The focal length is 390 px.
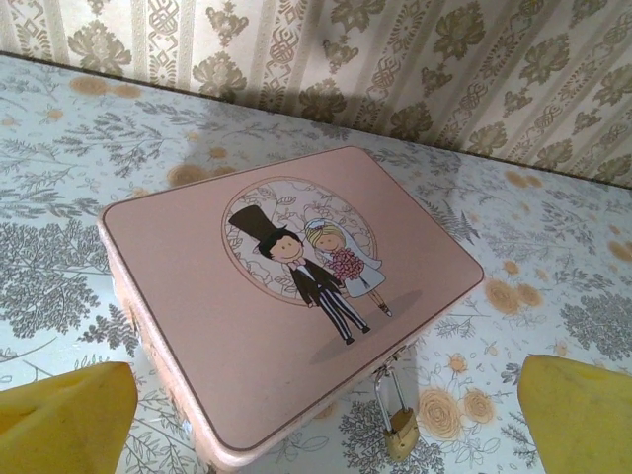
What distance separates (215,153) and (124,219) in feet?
0.699

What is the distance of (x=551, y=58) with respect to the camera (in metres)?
0.525

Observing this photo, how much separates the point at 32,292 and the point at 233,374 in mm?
188

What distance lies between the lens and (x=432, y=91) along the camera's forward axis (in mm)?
546

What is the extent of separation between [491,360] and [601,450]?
13.09 inches

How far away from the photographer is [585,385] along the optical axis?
0.240 ft

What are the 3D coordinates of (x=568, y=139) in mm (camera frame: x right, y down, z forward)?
(418, -165, 640)

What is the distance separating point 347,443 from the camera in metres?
0.281

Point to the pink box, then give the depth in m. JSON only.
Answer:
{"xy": [276, 296], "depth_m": 0.243}

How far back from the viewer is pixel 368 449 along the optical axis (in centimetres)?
28.3

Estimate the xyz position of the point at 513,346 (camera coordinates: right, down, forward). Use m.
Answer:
(0.197, 0.111, 0.389)

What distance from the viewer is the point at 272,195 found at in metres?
0.299

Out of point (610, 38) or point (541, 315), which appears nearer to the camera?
point (541, 315)

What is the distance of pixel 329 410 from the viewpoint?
0.960ft

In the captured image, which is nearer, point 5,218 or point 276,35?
point 5,218

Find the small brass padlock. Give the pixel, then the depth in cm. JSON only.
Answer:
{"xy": [400, 430], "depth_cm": 27.2}

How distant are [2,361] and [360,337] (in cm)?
23.5

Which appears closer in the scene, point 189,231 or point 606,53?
point 189,231

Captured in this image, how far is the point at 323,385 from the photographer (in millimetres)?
215
